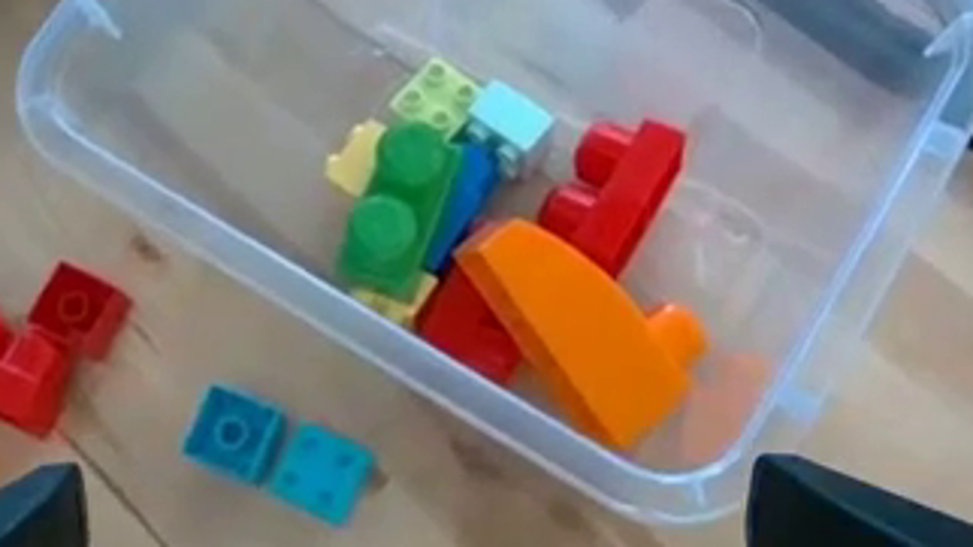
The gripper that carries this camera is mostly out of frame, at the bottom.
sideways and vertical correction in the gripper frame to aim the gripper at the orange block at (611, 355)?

Right by 8.7 centimetres, down by 7.3 centimetres.

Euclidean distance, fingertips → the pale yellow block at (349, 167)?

Around 31.8 centimetres.

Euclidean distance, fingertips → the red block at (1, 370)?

Around 34.0 centimetres.

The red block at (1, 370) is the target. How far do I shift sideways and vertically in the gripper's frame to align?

Left by 15.6 centimetres, down by 9.5 centimetres.

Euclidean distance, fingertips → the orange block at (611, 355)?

Around 27.2 centimetres.

